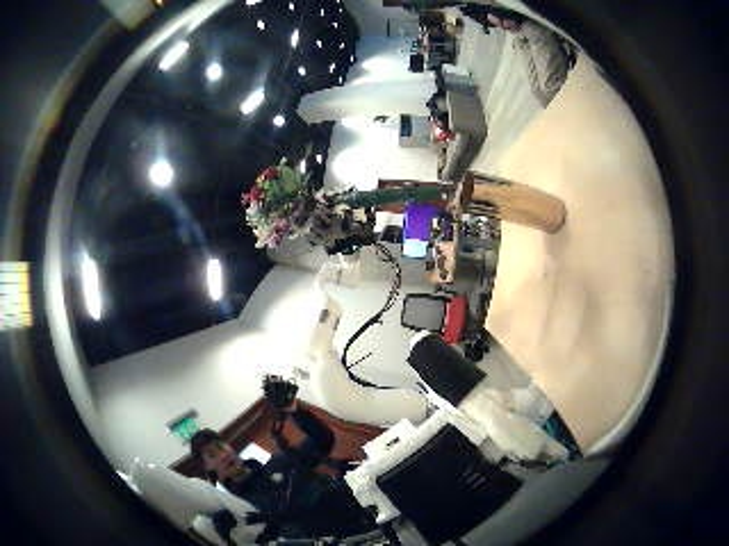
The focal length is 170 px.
I want to know how far the spot at pixel 429,308 is from the camera. (in m) Just the number.
Answer: 1.90
In this picture, how far from the camera is the spot at pixel 447,251? (in m) Just the number.
Answer: 1.43
The spot at pixel 383,290 — depth? (in m) Just the number.
Answer: 2.57
For this image, determine the depth of the spot at pixel 290,310. (in m) Just the number.
Answer: 2.31
